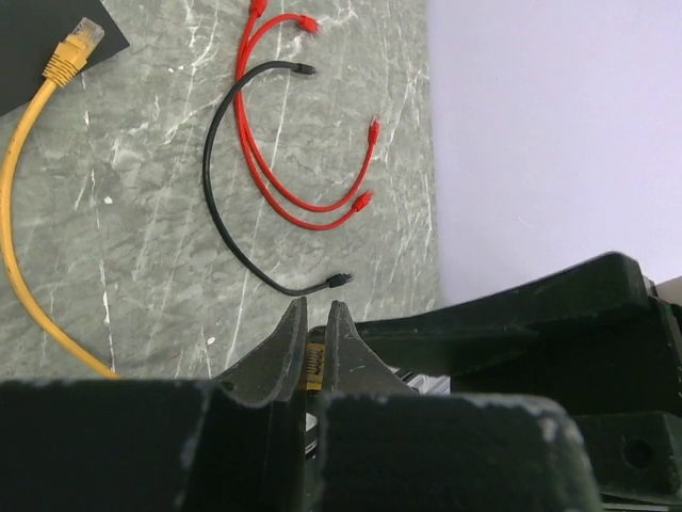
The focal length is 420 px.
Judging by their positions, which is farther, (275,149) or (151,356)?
(275,149)

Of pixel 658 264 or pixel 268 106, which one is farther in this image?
pixel 658 264

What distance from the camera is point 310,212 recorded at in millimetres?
474

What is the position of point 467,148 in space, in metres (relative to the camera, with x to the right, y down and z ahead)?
(0.235, -0.202, 0.766)

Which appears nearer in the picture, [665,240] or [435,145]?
[665,240]

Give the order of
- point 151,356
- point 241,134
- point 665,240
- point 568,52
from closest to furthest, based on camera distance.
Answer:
point 151,356, point 241,134, point 665,240, point 568,52

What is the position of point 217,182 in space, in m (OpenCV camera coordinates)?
(-0.108, -0.068, 0.371)

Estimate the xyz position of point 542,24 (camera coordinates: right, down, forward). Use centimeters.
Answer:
(33.1, -38.2, 67.2)

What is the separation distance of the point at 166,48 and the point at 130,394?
0.368 meters

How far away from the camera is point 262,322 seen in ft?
1.355

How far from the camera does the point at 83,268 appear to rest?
28.1cm

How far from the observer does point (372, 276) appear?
22.94 inches

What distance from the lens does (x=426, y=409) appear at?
33 millimetres

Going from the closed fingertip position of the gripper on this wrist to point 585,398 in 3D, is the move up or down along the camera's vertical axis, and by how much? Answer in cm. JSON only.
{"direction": "down", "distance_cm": 2.9}

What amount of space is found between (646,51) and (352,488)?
2.591 ft

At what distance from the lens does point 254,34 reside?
1.298 ft

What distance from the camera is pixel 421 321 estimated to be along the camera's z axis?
0.557 feet

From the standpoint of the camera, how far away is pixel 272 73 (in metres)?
0.428

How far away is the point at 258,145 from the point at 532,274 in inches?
21.18

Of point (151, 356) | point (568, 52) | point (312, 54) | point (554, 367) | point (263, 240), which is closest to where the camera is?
point (554, 367)

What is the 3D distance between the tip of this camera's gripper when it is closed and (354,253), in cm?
39.8

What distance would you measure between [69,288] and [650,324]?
31.1 cm

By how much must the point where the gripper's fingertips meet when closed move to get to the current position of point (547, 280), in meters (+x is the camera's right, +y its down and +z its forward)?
(0.081, -0.010, 0.000)

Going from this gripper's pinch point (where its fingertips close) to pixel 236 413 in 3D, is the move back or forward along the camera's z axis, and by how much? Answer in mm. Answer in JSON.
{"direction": "back", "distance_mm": 109}

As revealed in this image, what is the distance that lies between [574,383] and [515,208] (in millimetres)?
643

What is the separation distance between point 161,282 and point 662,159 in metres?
0.690

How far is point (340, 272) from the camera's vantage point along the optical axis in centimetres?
52.0
